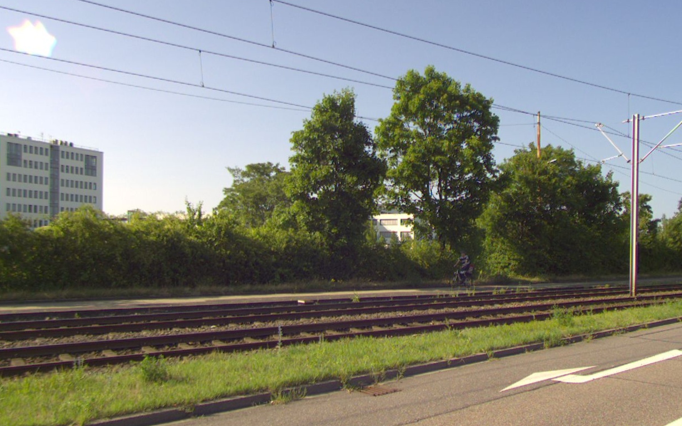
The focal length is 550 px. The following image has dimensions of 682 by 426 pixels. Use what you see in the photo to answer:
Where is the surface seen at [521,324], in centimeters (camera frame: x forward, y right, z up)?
(1128, 369, -221)

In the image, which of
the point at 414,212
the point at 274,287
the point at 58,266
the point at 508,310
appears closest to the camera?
the point at 508,310

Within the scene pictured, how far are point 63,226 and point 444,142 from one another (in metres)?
18.6

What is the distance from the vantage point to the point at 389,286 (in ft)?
88.4

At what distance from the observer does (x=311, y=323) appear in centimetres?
1193

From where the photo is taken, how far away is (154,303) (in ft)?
54.8

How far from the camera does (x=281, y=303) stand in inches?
659

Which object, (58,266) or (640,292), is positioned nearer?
(58,266)

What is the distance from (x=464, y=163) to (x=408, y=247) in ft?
17.3

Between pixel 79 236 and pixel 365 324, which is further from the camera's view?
pixel 79 236

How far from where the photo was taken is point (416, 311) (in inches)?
612

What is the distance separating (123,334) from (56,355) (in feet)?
7.25

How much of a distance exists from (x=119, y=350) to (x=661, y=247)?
4829cm

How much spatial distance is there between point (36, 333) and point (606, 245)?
134 feet

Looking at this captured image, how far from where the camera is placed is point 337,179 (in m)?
26.0

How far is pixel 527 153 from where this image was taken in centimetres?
3782

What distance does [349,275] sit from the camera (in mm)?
27071

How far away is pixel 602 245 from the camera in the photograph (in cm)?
4158

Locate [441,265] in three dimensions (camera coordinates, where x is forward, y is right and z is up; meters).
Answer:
(31.34, 5.70, -2.89)

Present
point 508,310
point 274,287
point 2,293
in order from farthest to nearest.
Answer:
1. point 274,287
2. point 2,293
3. point 508,310

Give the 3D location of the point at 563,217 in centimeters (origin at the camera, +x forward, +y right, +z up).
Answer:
(3836, 1528, -30)

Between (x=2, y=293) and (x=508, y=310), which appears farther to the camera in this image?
(x=2, y=293)

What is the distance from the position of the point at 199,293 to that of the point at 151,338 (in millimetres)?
11457
